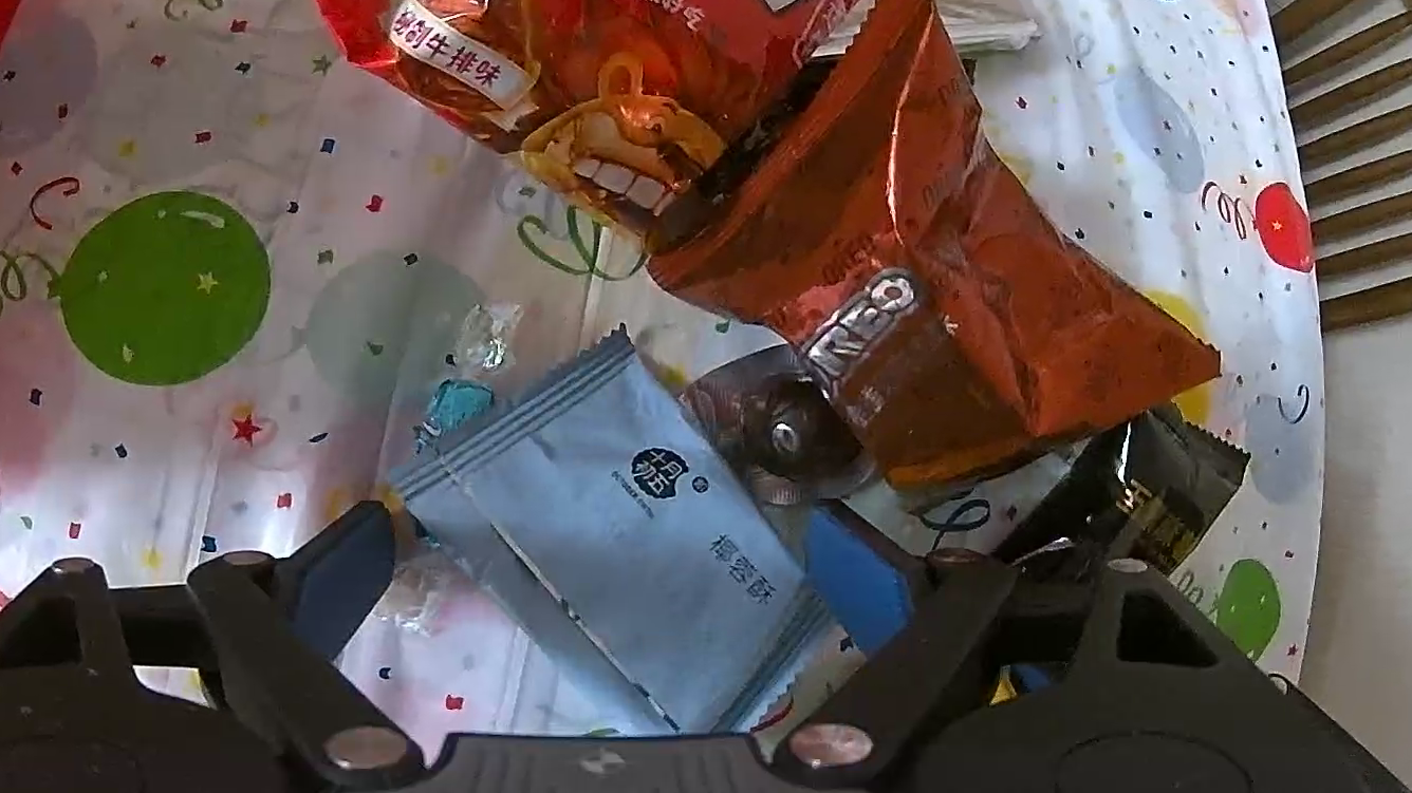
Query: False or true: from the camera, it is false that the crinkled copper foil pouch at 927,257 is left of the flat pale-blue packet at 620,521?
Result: true
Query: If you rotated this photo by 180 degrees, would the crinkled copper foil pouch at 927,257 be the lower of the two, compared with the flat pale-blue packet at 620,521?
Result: yes
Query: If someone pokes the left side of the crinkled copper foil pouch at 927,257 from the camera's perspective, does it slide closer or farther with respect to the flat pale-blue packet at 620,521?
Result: farther
